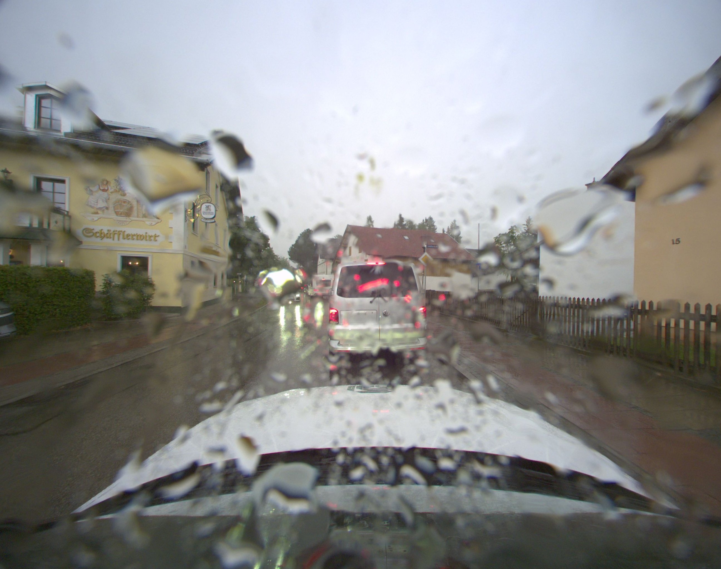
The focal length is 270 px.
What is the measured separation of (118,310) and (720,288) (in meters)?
16.8

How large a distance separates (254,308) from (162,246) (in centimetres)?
589

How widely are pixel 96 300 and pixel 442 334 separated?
39.2 ft

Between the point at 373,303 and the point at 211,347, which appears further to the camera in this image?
the point at 211,347

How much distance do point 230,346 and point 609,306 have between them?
818 cm

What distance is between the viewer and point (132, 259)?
38.3ft

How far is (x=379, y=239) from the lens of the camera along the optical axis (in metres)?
34.6

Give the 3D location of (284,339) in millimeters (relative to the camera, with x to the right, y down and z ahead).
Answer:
(-2322, 1608, 7705)

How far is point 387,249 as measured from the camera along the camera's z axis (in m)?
32.4

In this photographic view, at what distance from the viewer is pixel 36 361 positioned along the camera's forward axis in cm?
541

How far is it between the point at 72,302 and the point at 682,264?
54.7 feet

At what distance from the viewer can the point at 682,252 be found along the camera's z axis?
19.7ft

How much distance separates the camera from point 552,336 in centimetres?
611

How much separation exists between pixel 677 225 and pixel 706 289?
1504 millimetres

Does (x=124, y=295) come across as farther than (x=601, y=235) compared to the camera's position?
No

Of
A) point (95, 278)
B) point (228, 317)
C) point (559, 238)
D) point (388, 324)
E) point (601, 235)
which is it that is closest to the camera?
point (388, 324)

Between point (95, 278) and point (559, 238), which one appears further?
point (559, 238)

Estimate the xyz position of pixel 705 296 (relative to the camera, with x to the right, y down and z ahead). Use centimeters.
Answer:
(715, 29, 567)

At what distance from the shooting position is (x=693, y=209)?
586 centimetres

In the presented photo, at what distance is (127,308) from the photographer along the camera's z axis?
32.8 ft

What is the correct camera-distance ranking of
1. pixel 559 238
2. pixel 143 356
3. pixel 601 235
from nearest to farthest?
1. pixel 143 356
2. pixel 601 235
3. pixel 559 238

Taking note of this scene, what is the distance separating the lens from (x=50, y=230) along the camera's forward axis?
9962 mm

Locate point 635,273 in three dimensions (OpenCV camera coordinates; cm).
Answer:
(683, -24, 683)
